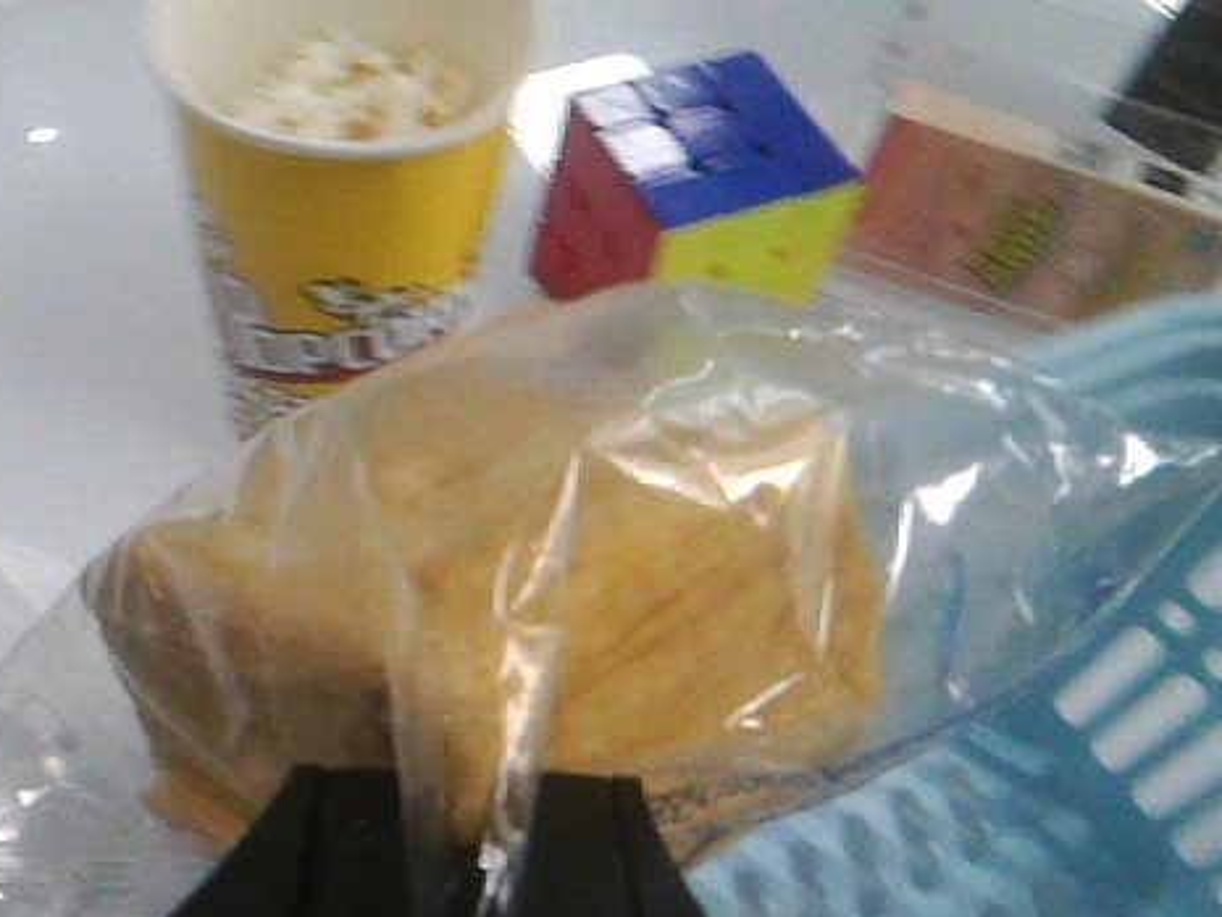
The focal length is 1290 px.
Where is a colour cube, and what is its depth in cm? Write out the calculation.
Pixel: (689, 174)
Edges: (549, 177), (859, 173)
Size in the image = √((859 − 549)² + (177 − 173)²) = 310 px
Physical size ≈ 12.2 cm
Depth = focal length × physical size / size in the image = 1290 × 12.2 / 310 = 50.8 cm
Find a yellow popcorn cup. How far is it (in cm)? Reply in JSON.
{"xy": [335, 185], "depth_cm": 37.3}
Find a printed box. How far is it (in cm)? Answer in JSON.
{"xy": [1018, 222], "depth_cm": 54.3}
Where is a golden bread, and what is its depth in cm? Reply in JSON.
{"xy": [519, 603], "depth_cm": 12.0}
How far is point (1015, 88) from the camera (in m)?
0.539
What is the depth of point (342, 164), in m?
0.364
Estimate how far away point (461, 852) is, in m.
0.107
